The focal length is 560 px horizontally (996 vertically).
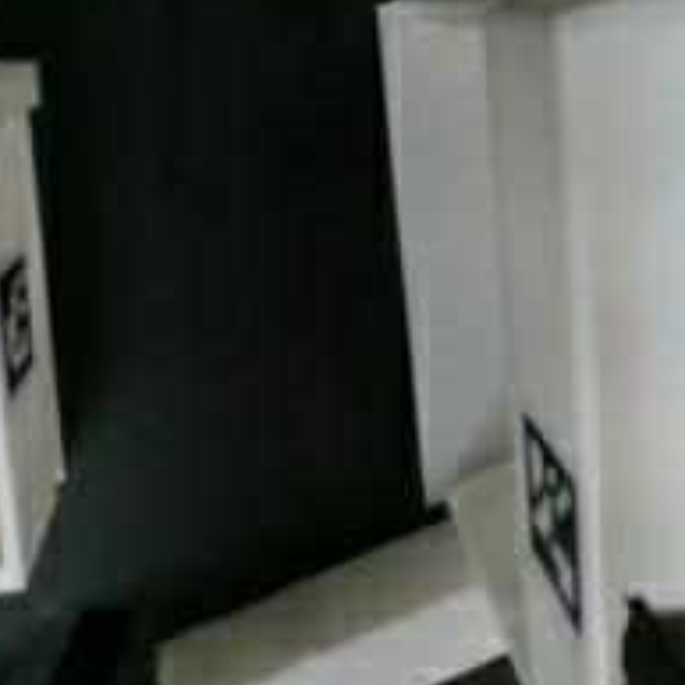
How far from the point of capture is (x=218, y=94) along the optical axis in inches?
7.55

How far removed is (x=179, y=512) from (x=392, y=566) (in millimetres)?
84

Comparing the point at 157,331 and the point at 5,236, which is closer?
the point at 5,236

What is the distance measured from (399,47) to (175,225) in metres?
0.086

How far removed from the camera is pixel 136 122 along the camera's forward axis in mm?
189

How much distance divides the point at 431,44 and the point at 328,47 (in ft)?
0.121

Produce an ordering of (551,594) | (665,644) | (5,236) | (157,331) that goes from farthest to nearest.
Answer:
1. (157,331)
2. (5,236)
3. (551,594)
4. (665,644)

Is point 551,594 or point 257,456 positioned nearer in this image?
point 551,594

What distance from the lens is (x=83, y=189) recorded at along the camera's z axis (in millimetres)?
190

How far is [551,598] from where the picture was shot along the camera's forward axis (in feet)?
0.409

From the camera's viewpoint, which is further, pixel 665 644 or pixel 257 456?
pixel 257 456

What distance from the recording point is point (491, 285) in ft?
0.724

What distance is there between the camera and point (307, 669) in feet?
0.671

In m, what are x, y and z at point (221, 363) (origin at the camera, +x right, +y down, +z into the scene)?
(-0.045, 0.004, 0.208)

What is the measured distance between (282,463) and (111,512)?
0.064 meters

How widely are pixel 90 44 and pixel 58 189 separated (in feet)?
0.096

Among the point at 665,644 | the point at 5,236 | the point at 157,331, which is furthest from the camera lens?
the point at 157,331

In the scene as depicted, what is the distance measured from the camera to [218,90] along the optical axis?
0.191 m

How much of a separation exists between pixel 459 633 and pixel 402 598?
0.076ft

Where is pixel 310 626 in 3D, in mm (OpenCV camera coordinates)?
(-12, 61, 214)

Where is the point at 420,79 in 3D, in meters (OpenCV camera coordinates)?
(0.028, -0.053, 0.202)

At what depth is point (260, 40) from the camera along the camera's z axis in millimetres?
191

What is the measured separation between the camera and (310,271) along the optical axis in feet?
0.681
